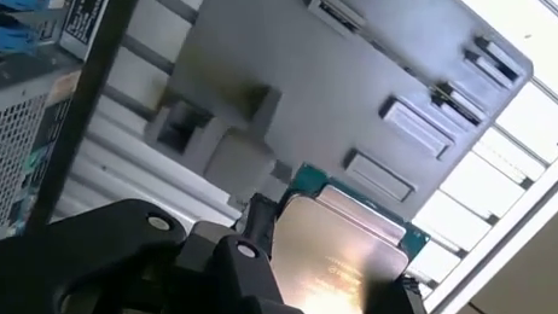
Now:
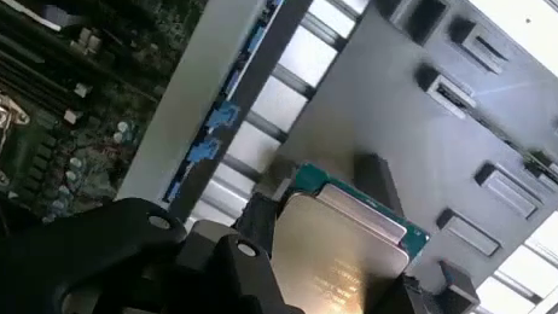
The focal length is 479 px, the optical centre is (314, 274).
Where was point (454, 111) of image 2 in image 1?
[342, 32]
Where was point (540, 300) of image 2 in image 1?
[466, 254]
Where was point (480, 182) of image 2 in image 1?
[382, 116]
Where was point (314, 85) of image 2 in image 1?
[197, 8]
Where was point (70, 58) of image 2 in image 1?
out of view
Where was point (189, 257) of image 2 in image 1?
on the gripper
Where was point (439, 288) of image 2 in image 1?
hidden
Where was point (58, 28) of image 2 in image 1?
out of view
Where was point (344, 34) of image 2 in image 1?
out of view
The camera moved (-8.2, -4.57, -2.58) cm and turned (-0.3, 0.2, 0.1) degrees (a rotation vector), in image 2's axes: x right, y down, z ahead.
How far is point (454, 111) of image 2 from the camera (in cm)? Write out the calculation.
Same point in image 1: (342, 32)
Lens distortion: small
Corrected for the turn = (342, 32) rotated by (0.3, -0.2, -0.1) degrees = (340, 29)
Shift in x = 340 - 454 = -114 px
Pixels from centre = 340 - 314 = 26 px
Depth = (focal length * move right - pixels from centre * move ahead) / shift = (479 * (-8.2) - 26 * (-2.58)) / (-114) = (-3927.8 - (-67.08)) / (-114) = -3860.72 / (-114) = 33.9 cm
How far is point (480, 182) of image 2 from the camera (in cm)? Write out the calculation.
Same point in image 1: (382, 116)
Lens distortion: small
Corrected for the turn = (382, 116) rotated by (0.3, -0.2, -0.1) degrees = (380, 113)
Shift in x = 380 - 480 = -100 px
Pixels from centre = 380 - 314 = 66 px
Depth = (focal length * move right - pixels from centre * move ahead) / shift = (479 * (-8.2) - 66 * (-2.58)) / (-100) = (-3927.8 - (-170.28)) / (-100) = -3757.52 / (-100) = 37.6 cm
